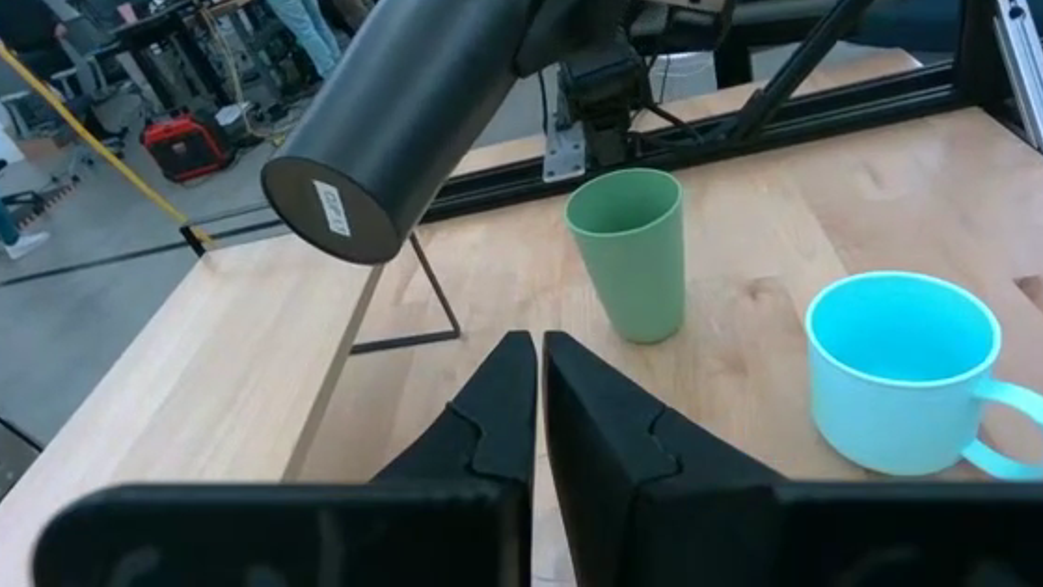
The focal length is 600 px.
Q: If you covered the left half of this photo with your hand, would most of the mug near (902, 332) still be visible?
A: Yes.
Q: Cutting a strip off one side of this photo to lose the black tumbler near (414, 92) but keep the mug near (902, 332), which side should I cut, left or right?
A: Left.
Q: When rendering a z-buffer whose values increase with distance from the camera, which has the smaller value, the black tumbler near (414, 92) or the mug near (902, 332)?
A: The black tumbler.
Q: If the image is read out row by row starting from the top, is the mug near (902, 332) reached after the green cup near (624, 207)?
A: Yes.
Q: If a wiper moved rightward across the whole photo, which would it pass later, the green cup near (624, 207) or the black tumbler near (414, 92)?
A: The green cup.
